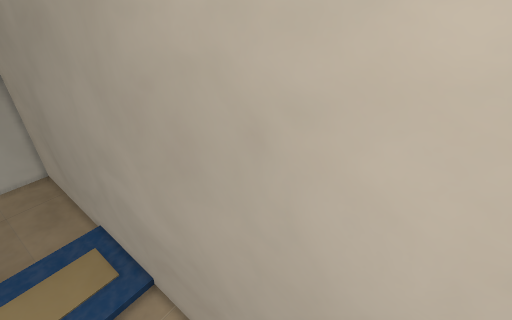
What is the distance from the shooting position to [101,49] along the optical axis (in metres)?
0.59

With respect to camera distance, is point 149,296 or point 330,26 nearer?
point 330,26

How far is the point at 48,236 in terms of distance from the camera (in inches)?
53.64

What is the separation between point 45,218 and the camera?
1.45 metres

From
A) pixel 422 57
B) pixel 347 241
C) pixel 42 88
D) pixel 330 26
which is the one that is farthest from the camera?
pixel 42 88

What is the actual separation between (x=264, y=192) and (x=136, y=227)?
2.548 feet

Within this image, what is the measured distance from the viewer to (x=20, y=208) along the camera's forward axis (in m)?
1.49

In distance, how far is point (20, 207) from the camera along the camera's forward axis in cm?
149.9

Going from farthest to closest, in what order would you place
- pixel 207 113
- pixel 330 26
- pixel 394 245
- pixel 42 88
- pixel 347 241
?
pixel 42 88 > pixel 207 113 > pixel 347 241 > pixel 394 245 > pixel 330 26

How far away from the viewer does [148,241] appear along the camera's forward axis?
3.260 feet

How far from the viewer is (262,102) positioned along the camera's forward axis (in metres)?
0.37

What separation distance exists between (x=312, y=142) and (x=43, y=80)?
110.0 cm

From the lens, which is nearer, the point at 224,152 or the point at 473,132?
the point at 473,132

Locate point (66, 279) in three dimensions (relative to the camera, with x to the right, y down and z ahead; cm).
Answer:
(-85.5, 53.9, 113.1)

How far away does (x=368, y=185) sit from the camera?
327mm

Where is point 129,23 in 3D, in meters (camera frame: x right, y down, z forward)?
(-0.246, -0.266, 0.488)

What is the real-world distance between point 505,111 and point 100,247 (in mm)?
1554

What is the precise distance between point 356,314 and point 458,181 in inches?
12.22

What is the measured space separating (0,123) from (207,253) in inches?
61.68

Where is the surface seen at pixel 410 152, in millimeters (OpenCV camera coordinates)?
(173, -8, 280)

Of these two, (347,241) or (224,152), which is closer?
(347,241)

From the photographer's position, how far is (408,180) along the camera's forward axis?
0.964 ft

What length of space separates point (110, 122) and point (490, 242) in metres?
0.85
